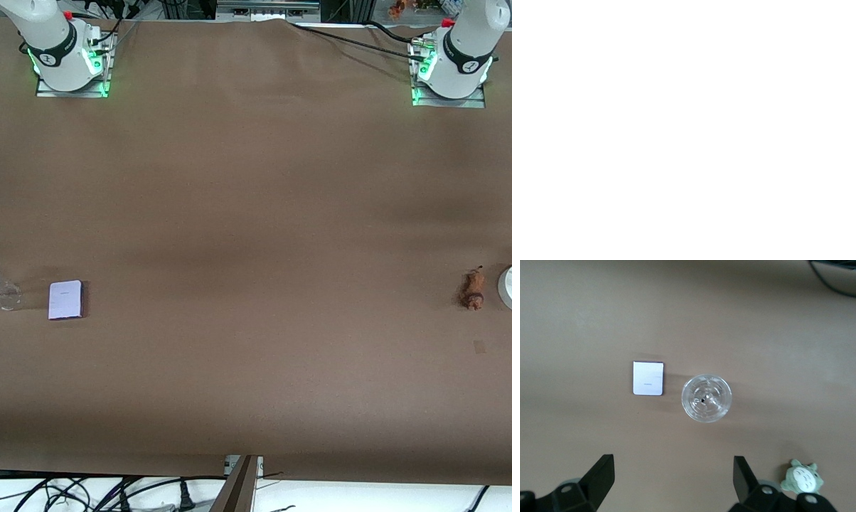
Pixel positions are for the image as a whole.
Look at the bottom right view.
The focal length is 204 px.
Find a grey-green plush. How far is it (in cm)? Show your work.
Location: (803, 476)
Edges: (785, 472), (823, 484)
Apparent size = √((823 − 785)² + (484 − 472)²) = 40 px
Physical size ≈ 10.7 cm
Distance from the camera = focal length × physical size / apparent size = 204 × 10.7 / 40 = 54.6 cm
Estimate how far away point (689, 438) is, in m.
0.566
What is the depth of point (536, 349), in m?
0.513
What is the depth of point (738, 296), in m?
0.514
